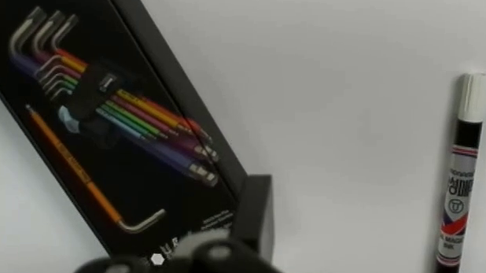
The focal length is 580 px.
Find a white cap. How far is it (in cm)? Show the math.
Position in the image: (472, 110)
Opposite edges: (471, 122), (475, 73)
Span in pixels = √((475 - 471)² + (122 - 73)²) = 49 px
True span ≈ 2.9 cm
Distance from the camera = focal length × true span / span in pixels = 580 × 2.9 / 49 = 34.3 cm
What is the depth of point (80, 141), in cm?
34.6
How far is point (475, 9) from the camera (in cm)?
33.7
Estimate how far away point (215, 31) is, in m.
0.35
